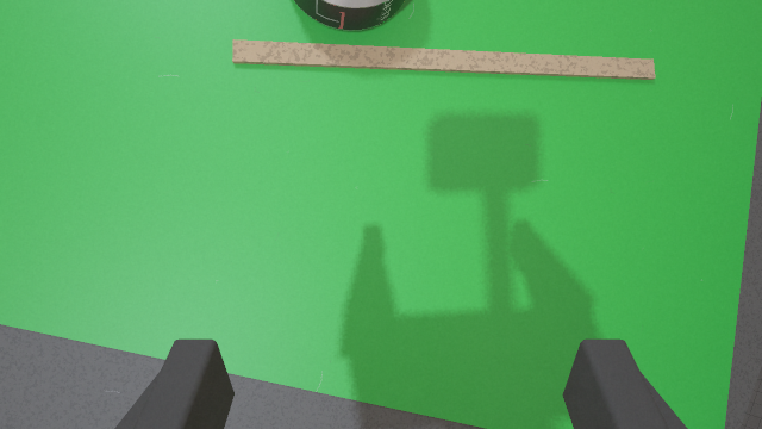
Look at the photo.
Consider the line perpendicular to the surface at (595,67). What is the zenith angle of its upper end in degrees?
About 0 degrees
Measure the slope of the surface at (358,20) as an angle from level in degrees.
About 90 degrees
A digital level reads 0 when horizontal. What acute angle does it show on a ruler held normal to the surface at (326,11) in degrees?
About 0 degrees
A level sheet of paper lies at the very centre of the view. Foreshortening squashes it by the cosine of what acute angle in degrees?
About 11 degrees
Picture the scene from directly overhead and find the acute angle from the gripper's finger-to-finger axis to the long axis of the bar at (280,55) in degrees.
About 1 degree
